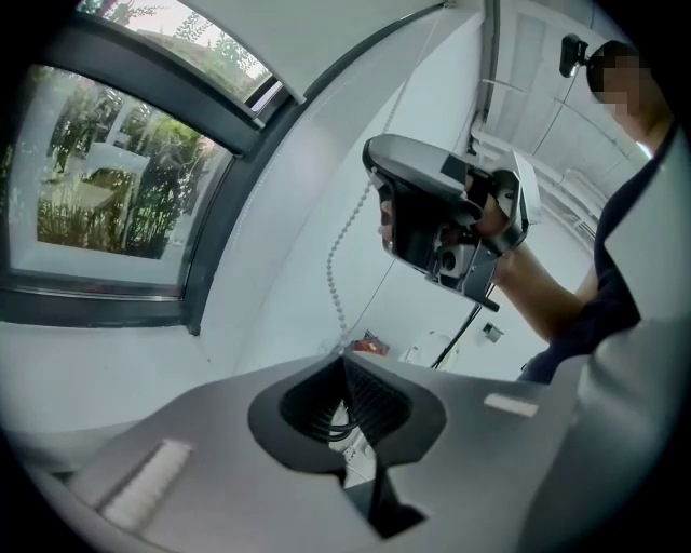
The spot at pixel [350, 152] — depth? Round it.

about 25 centimetres

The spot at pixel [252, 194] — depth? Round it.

about 36 centimetres

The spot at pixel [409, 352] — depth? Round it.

about 149 centimetres

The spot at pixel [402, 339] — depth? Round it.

about 154 centimetres

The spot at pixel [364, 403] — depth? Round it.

about 8 centimetres

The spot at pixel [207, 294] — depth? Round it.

about 43 centimetres

